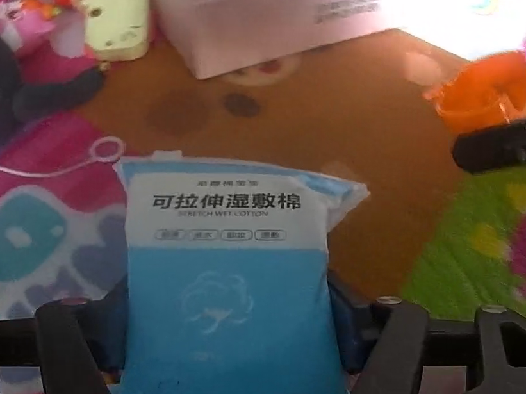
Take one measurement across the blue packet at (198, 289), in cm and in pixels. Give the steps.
True size ≈ 5.2 cm
Edge pixels: (128, 289), (328, 290)
Size in pixels = √((328 - 128)² + (290 - 289)²) = 200 px
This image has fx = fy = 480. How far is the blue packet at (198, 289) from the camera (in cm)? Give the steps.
Depth = focal length · true size / size in pixels = 480 · 5.2 / 200 = 12.5 cm
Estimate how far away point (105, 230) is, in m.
0.20
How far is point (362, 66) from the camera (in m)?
0.28
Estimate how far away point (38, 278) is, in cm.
18.4
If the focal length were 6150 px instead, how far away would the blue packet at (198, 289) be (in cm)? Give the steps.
Depth = focal length · true size / size in pixels = 6150 · 5.2 / 200 = 159.9 cm
